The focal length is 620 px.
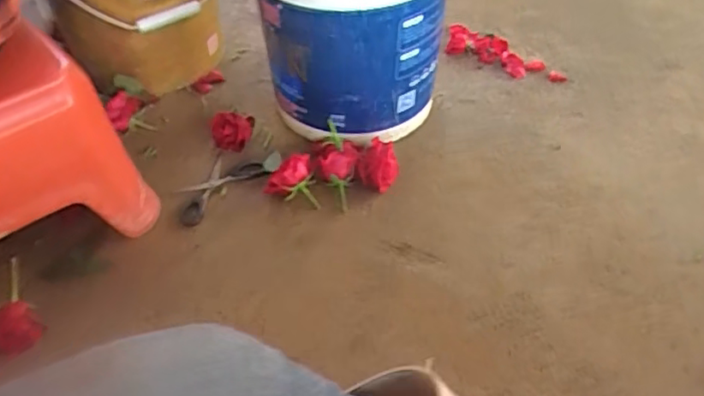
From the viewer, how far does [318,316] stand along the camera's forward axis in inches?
31.17

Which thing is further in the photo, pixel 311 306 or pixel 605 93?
pixel 605 93

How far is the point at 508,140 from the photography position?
3.309 feet

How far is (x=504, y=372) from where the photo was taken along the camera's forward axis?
713mm

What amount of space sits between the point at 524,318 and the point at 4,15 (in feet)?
2.224

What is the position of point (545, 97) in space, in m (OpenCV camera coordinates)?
(0.346, -0.179, 1.079)

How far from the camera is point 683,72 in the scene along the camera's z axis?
1.145 metres

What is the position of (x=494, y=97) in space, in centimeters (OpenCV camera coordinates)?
(25.7, -18.0, 109.1)

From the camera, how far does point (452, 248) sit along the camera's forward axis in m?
0.835

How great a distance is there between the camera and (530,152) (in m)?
0.973

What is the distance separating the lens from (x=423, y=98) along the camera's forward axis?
0.975 meters

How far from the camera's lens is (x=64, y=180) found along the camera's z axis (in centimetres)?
74.1

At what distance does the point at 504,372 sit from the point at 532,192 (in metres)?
0.298

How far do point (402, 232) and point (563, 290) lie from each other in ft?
0.732

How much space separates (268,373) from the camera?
1.041 feet

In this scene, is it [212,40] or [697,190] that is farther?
[212,40]

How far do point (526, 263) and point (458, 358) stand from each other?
17.4cm

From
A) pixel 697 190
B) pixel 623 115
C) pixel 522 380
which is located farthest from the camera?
pixel 623 115

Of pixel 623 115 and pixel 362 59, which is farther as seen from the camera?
pixel 623 115

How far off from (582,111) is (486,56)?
0.691 ft

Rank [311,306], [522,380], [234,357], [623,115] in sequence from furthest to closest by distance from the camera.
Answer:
1. [623,115]
2. [311,306]
3. [522,380]
4. [234,357]

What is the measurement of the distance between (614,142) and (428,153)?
31.3 cm

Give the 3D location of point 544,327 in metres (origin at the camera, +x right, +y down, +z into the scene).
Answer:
(0.235, 0.157, 0.752)
